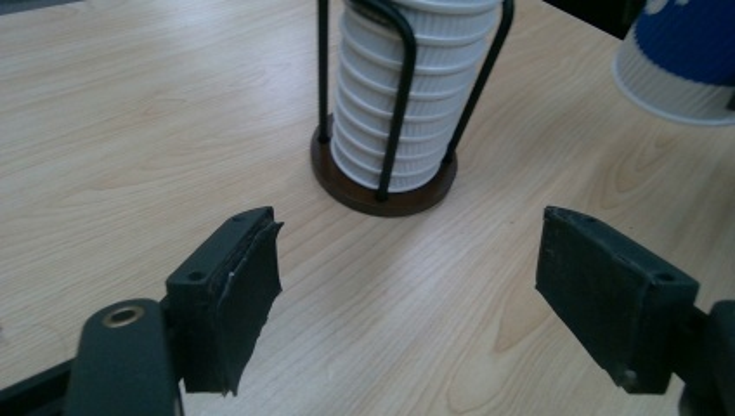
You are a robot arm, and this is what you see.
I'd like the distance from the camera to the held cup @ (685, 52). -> 19.4 cm
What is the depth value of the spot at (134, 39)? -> 33.5 cm
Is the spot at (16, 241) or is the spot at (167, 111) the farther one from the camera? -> the spot at (167, 111)
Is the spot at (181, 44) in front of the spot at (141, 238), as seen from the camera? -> no
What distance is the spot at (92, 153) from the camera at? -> 25.1 cm
